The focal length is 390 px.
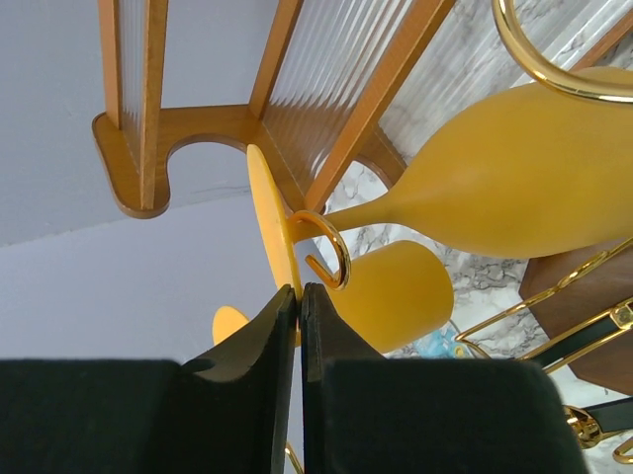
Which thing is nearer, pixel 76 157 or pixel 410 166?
pixel 410 166

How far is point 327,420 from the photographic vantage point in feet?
0.101

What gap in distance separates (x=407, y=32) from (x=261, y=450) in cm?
23.5

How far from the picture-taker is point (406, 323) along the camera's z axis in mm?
284

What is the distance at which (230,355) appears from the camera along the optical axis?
79 mm

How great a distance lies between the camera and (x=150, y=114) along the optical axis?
227 mm

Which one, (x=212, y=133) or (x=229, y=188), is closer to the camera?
(x=212, y=133)

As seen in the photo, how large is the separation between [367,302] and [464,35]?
273mm

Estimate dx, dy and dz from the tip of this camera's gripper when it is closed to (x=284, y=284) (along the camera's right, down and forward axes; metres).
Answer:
(-0.006, -0.003, -0.005)

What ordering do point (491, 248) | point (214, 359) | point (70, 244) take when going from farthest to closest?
point (70, 244), point (491, 248), point (214, 359)

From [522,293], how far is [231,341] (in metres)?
0.355

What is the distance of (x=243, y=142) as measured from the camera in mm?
376

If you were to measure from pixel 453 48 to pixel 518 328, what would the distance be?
0.283 metres

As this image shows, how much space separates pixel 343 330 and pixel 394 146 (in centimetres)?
40.1

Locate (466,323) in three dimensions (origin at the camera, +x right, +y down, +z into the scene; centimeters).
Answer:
(16.7, 9.3, 44.1)

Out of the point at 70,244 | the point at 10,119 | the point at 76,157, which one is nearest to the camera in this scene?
the point at 10,119

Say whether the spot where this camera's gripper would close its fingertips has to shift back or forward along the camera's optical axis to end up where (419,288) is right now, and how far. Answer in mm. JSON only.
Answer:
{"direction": "forward", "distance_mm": 142}

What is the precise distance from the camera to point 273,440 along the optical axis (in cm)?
6.1

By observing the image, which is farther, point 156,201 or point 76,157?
point 76,157

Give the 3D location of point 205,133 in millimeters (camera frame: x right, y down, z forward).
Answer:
(-107, -101, 361)

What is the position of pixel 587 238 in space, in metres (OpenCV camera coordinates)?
(0.105, -0.001, 0.151)

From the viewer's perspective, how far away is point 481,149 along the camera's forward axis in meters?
0.146

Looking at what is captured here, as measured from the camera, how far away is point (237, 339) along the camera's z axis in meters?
0.089

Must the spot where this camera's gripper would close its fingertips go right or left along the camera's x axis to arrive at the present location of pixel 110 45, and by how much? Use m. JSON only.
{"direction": "left", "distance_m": 0.141}

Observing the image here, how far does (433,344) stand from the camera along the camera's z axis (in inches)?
19.16

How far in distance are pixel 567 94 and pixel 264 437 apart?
3.63 inches

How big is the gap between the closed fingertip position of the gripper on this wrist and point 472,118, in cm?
10.0
